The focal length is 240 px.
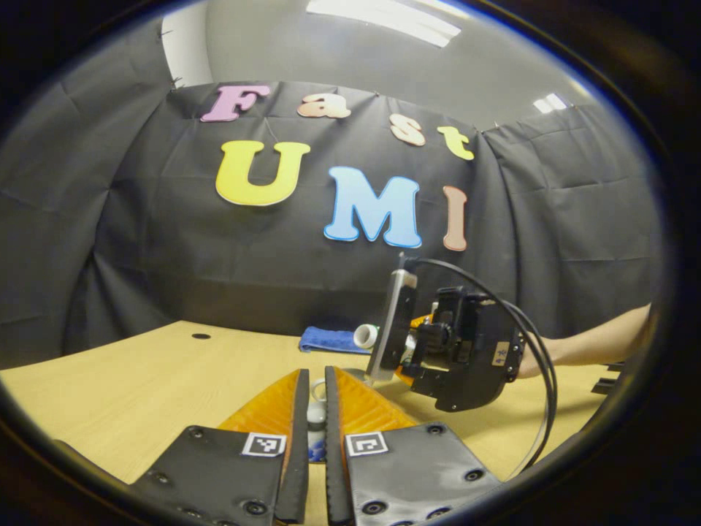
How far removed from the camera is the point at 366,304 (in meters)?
0.874

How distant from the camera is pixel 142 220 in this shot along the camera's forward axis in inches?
25.85

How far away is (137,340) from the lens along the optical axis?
41.3cm

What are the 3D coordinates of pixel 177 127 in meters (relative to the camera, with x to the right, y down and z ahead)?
(-0.817, -0.804, 0.733)

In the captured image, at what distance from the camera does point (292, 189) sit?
84.8 centimetres

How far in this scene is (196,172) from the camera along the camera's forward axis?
2.453 ft

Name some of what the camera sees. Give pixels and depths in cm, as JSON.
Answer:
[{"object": "teapot lid", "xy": [317, 414], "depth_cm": 7.7}]

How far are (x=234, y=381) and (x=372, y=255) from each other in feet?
2.236

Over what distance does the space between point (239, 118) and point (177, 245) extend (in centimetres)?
75.6

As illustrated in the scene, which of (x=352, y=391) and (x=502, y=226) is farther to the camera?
(x=502, y=226)

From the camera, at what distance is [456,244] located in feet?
3.314

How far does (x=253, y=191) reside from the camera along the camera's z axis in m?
0.807

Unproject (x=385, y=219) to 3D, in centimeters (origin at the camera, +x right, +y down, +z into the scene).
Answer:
(14.8, -20.0, 93.2)

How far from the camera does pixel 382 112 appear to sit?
3.410 feet

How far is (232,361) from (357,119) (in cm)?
127.6

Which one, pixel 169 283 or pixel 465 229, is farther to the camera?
pixel 465 229

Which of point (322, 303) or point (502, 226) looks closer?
point (322, 303)

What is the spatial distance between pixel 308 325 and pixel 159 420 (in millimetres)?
668
